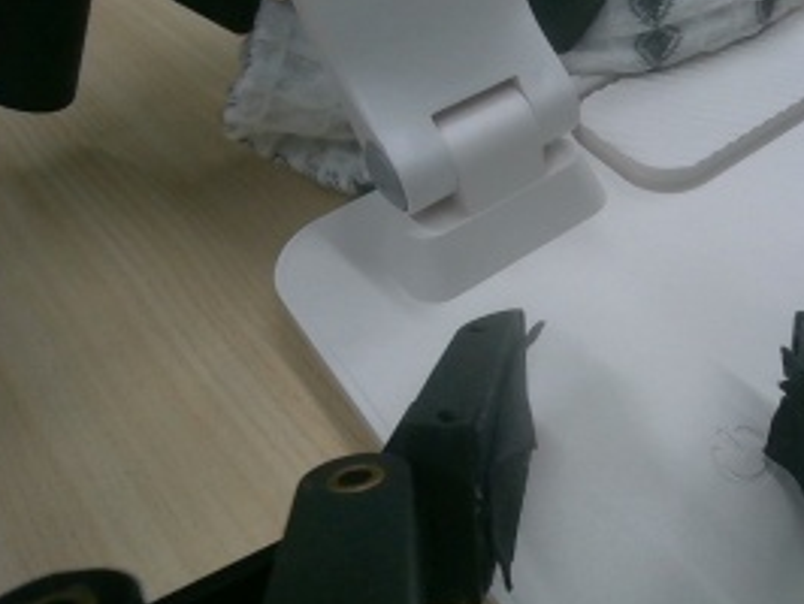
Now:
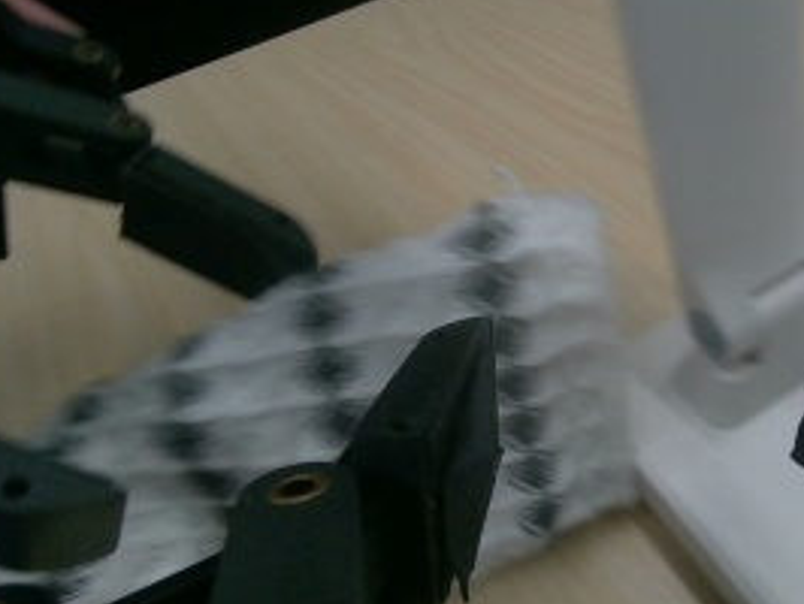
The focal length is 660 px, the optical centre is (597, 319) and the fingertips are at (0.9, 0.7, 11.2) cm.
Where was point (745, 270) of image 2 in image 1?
[427, 91]
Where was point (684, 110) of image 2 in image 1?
out of view
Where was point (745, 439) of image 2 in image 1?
[453, 311]
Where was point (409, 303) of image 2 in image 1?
out of view
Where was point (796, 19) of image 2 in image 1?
out of view
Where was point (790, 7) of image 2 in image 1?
out of view
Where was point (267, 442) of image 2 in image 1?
out of view
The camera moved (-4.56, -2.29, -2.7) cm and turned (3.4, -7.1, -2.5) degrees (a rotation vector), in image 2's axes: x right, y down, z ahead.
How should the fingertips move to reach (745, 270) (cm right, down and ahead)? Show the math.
Match in image 1: (427, 91)
Lens distortion: small
Corrected for the turn = (427, 91) rotated by (-3.4, 7.1, 2.5) degrees = (523, 133)
Parallax in x = 523 − 745 = -222 px
Pixels from centre = 523 − 597 = -74 px
Depth = (focal length × move right − pixels from centre × move ahead) ÷ parallax = (660 × (-4.56) − (-74) × (-2.7)) ÷ (-222) = (-3009.6 − 199.8) ÷ (-222) = -3209.4 ÷ (-222) = 14.5 cm
Right of the camera = (x − centre x) × depth ÷ focal length = (745 − 597) × 14.5 ÷ 660 = 3.3 cm
Down from the camera = (y − centre y) × depth ÷ focal length = (270 − 319) × 14.5 ÷ 660 = -1.1 cm
From the fingertips = (right, down, depth) − fingertips = (3.3, -1.1, 14.5) − (0.9, 0.7, 11.2) = (2.4, -1.8, 3.3) cm
If I closed now, would that point be between the fingertips? no
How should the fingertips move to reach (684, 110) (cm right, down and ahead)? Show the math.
Match in image 1: out of view, so can't triangulate
Depth ≈ 12.4 cm
Right of the camera = (x − centre x) × depth ÷ focal length = (684 − 597) × 12.4 ÷ 660 = 1.6 cm
Down from the camera = (y − centre y) × depth ÷ focal length = (110 − 319) × 12.4 ÷ 660 = -3.9 cm
From the fingertips = (right, down, depth) − fingertips = (1.6, -3.9, 12.4) − (0.9, 0.7, 11.2) = (0.7, -4.6, 1.2) cm
If I closed now, would that point be between the fingertips? no
